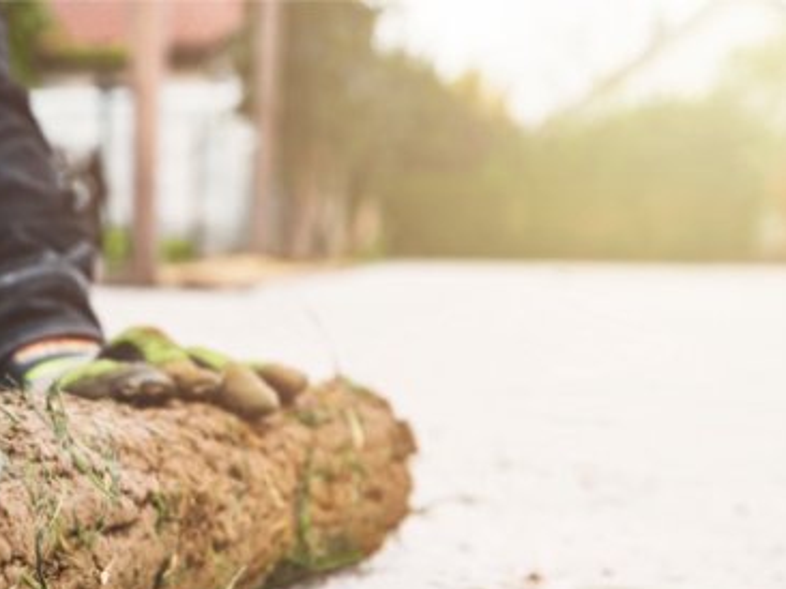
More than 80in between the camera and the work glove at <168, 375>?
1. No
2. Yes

1. No

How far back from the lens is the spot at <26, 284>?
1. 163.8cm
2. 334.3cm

1. 163.8cm

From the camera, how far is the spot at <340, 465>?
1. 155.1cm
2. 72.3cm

1. 155.1cm

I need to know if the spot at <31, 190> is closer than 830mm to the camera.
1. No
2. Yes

1. No

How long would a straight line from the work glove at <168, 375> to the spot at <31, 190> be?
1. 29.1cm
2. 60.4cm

1. 29.1cm

